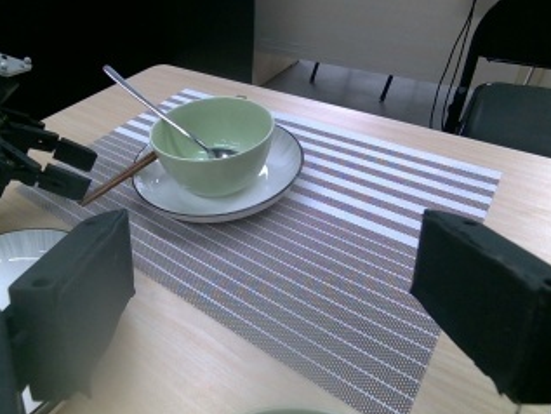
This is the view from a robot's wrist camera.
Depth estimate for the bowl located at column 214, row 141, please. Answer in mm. 420mm
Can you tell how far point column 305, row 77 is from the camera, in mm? 2156mm
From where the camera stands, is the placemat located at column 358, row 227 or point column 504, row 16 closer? The placemat located at column 358, row 227
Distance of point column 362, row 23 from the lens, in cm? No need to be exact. 152cm
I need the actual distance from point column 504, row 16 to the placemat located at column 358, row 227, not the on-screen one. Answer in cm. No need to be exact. 58cm
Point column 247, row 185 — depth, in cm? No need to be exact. 38cm
